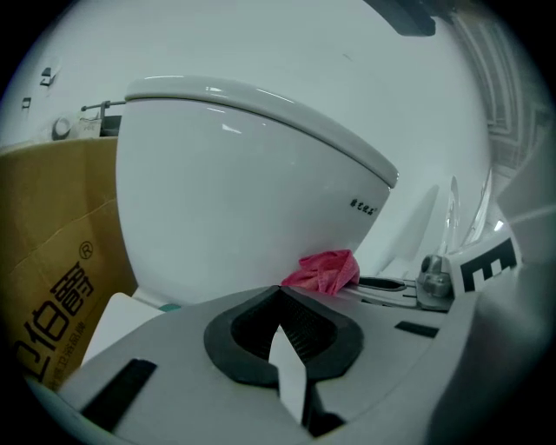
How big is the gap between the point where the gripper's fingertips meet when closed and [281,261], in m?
0.05

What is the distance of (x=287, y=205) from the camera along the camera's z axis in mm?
128

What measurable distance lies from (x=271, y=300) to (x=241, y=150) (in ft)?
0.41

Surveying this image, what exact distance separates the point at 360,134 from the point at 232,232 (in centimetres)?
41.1

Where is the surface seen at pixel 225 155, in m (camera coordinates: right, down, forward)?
(-0.045, -0.058, 0.101)

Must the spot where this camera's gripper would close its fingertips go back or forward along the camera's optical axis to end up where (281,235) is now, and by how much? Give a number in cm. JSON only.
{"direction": "forward", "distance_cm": 3.1}

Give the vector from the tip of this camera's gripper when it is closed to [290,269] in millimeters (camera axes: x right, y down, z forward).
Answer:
(8, 9, 55)

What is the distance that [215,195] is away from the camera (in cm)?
11.5

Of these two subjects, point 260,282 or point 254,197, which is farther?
point 260,282

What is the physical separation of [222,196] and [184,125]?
7.5cm

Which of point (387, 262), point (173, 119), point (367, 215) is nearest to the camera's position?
point (173, 119)

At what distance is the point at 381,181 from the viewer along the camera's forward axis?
5.12 inches

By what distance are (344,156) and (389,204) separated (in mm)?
440

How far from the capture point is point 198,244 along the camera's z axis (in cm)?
13.6

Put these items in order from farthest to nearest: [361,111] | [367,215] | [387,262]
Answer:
[387,262], [361,111], [367,215]

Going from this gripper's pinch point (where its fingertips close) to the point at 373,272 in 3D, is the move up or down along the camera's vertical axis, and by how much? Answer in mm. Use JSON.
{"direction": "down", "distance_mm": 197}

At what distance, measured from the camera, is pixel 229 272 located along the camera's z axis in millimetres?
156

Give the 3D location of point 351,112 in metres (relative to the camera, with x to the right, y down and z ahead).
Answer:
(0.196, -0.294, 0.263)

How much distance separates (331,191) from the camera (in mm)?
127

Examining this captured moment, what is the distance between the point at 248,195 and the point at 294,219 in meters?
0.05

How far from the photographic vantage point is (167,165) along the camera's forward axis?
0.316ft

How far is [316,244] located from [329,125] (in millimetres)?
128

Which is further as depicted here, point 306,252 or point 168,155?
point 306,252

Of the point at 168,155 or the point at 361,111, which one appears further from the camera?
the point at 361,111

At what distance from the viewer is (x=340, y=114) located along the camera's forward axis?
0.27 metres

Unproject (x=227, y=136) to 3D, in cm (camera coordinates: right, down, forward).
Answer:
(-4.3, -7.2, 9.5)

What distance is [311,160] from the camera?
0.365 feet
